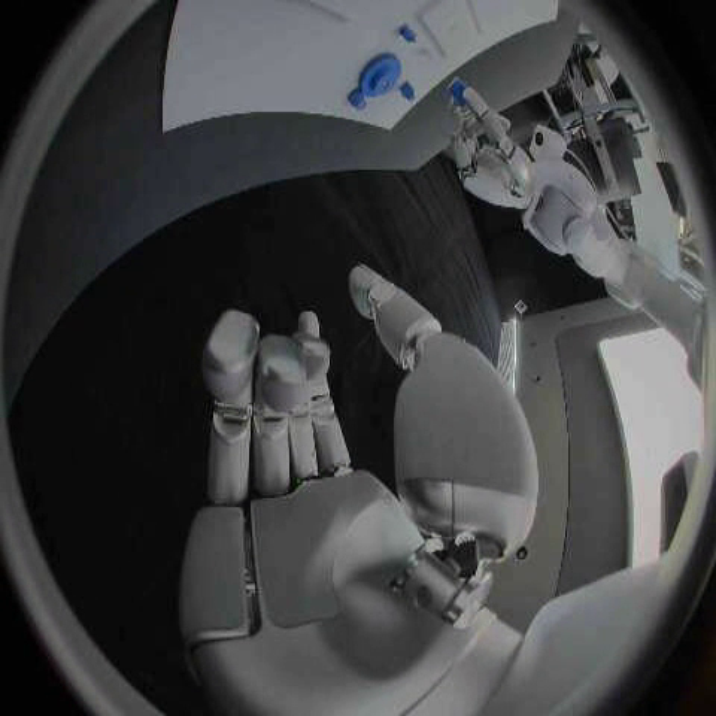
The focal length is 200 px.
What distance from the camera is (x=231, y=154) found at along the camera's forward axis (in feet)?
0.565

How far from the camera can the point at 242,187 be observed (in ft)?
0.800

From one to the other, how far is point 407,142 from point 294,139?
36.5 cm

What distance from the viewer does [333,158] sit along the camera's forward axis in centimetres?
33.4

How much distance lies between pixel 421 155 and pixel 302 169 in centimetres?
50.8

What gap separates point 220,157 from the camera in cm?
16.3

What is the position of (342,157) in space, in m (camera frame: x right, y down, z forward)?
(-0.021, -0.339, 0.346)

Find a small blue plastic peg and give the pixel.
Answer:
[458, 90]

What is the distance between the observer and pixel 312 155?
28.6 centimetres

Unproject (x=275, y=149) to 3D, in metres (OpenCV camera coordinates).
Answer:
(-0.110, -0.237, 0.217)

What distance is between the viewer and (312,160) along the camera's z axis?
0.299 meters

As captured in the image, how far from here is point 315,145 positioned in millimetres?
263

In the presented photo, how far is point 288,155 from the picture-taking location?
0.248 metres
